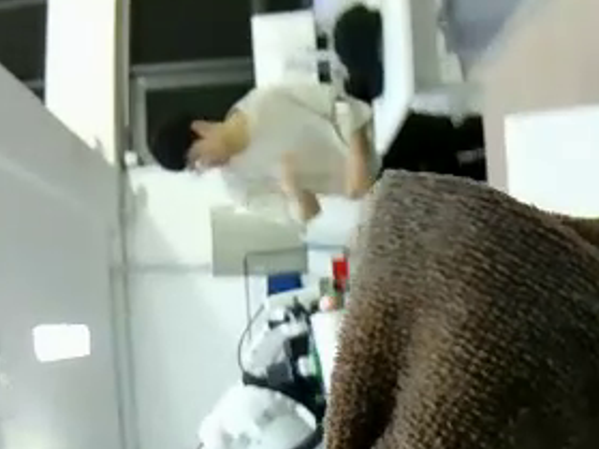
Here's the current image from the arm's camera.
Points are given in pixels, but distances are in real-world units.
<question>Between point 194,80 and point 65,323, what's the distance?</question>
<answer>That's roughly 2.357 meters.</answer>
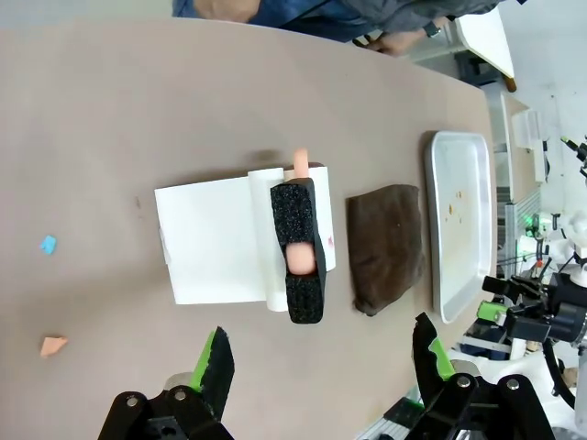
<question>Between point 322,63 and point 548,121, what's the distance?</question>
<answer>That's roughly 3.399 meters.</answer>
